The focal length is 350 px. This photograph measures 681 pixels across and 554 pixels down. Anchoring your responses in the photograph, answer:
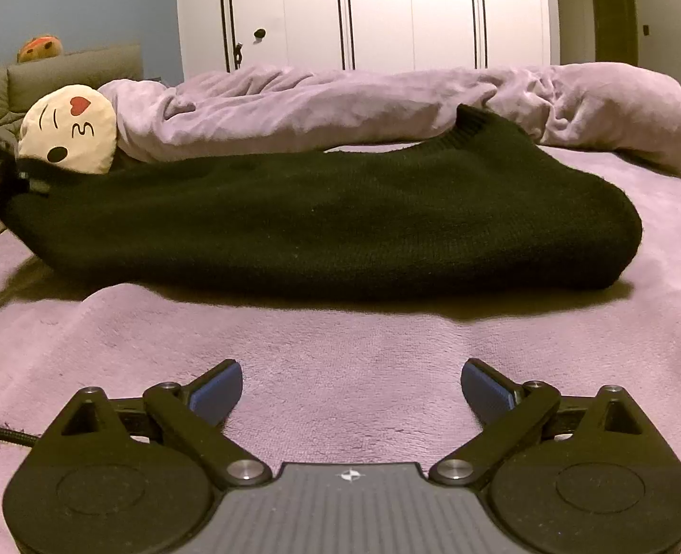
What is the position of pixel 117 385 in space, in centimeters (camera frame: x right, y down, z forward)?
(-10.8, 5.2, 14.1)

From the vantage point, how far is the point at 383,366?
0.477ft

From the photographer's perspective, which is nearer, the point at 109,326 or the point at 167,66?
the point at 109,326

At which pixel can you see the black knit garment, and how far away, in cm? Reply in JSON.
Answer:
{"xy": [326, 217], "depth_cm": 19.3}

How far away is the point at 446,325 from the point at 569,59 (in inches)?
157.58

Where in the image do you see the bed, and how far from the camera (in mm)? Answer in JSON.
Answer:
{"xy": [345, 341], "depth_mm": 162}

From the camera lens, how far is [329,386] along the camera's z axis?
13.9 cm

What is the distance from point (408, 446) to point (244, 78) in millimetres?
1056

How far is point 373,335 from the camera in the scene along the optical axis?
0.163 meters

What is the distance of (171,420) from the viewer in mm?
71

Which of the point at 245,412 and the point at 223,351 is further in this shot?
the point at 223,351

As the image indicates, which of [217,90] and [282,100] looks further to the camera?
[217,90]

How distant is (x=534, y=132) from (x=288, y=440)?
0.625 metres

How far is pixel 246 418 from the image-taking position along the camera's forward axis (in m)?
0.126

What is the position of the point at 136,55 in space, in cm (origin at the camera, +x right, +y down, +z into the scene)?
(-110.6, -119.2, 140.5)

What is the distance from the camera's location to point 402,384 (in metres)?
0.136

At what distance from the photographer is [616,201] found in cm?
15.0

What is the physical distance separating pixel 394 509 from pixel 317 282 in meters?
0.138

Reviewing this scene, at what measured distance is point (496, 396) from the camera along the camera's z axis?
3.74 inches
